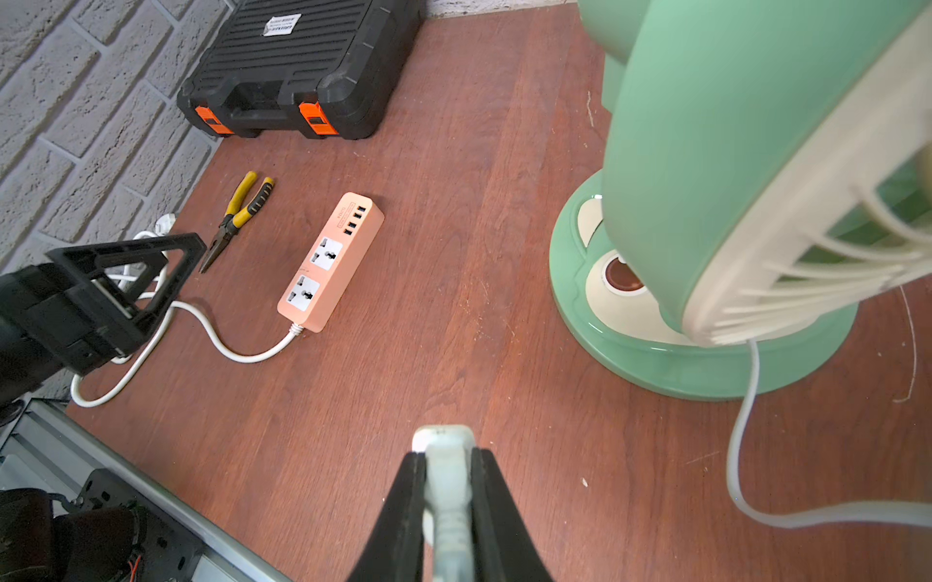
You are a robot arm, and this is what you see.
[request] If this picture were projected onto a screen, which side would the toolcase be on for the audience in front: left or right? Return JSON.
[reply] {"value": "left"}
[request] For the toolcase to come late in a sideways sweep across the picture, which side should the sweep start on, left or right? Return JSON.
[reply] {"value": "right"}
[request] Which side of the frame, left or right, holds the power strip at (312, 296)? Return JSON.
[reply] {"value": "left"}
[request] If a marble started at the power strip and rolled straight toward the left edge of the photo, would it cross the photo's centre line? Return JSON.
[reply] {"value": "no"}
